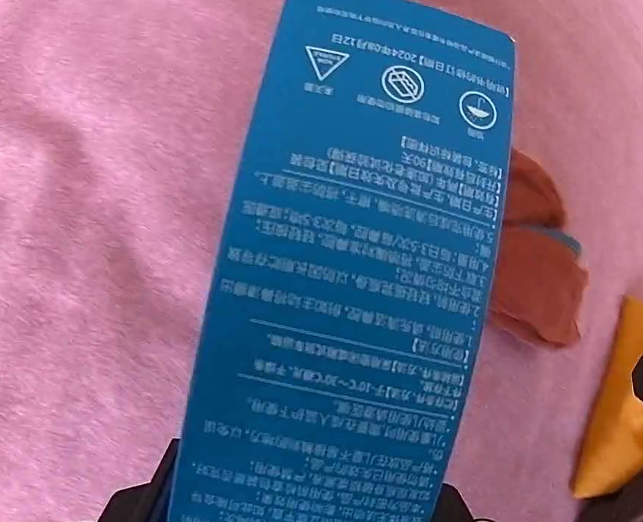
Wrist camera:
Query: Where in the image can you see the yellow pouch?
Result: x=623, y=402
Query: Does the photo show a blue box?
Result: Yes
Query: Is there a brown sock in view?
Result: Yes
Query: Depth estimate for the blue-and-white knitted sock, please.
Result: Not in this picture
